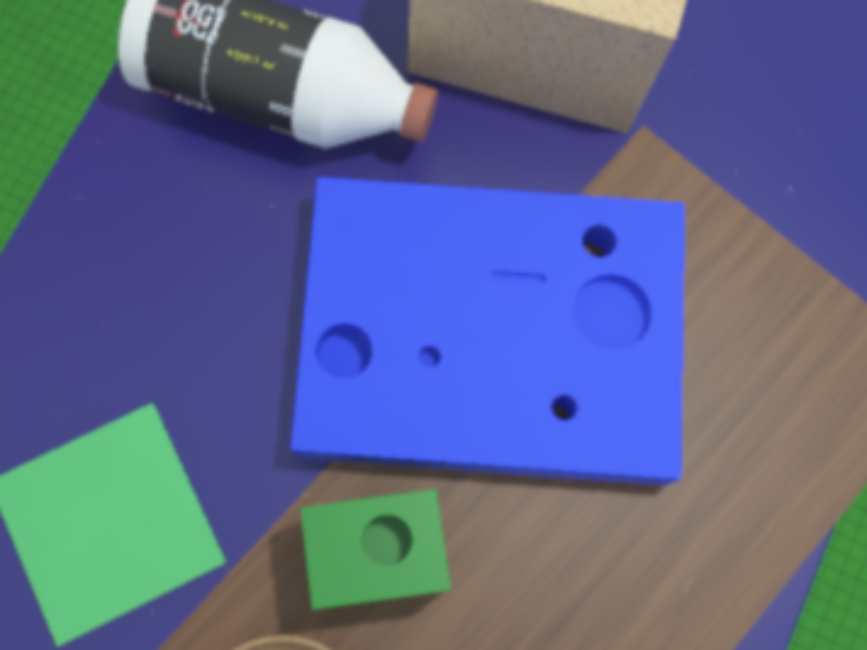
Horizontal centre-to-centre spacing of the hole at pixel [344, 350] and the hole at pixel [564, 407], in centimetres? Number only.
12.4
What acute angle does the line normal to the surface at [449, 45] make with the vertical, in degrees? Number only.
90
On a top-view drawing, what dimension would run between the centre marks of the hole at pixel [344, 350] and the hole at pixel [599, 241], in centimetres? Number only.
15.7
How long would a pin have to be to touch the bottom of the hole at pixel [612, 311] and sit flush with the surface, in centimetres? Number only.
1.1
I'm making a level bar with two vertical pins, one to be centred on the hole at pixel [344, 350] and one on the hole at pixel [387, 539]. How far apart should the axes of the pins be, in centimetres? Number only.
10.7
